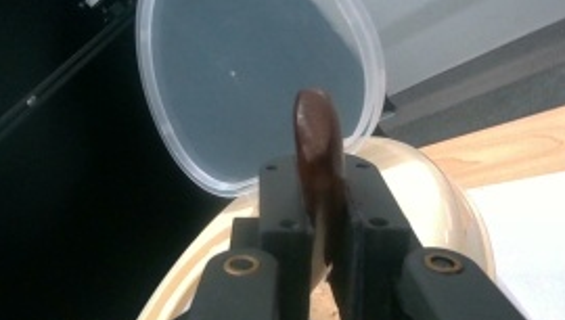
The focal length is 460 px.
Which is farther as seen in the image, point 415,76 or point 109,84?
point 415,76

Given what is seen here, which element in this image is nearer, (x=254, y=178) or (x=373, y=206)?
(x=373, y=206)

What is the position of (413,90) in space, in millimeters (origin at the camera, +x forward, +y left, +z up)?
(1958, -557, 295)

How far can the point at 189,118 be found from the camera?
270 mm

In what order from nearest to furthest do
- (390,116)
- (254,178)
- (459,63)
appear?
(254,178)
(459,63)
(390,116)

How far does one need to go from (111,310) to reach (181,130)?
40.71 inches

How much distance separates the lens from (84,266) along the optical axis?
3.700 ft

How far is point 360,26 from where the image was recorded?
16.7 cm

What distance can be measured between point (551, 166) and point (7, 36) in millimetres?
1236

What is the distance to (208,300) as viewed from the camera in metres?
0.063

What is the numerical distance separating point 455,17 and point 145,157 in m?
1.206

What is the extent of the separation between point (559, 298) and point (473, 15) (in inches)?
62.83

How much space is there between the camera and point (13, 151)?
1078mm

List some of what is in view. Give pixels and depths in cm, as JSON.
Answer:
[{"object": "spoon", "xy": [317, 139], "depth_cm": 8.8}, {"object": "lid", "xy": [250, 42], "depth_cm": 21.4}]

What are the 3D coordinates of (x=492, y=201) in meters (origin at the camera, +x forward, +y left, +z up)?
(0.345, -0.158, -0.032)

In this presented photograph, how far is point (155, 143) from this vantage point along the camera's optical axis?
131.7 centimetres

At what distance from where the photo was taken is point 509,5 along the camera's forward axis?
61.86 inches

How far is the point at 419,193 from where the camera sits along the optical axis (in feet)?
0.546
